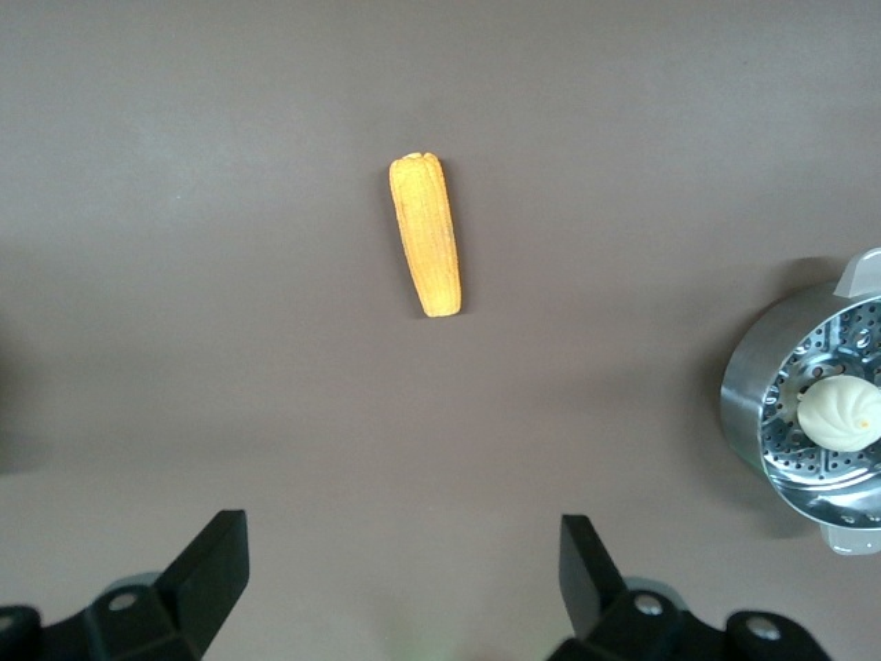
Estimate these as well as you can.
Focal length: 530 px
[request] Let me know whether the corn exceeds 2.6 cm in width. Answer yes or no.
[reply] yes
[request] Need the corn's length. Measure in centimetres. Digits only.
[reply] 15.3
[request] How far away does the corn sit from the point where this was shot, in centimetres? Digits only.
[reply] 48.3
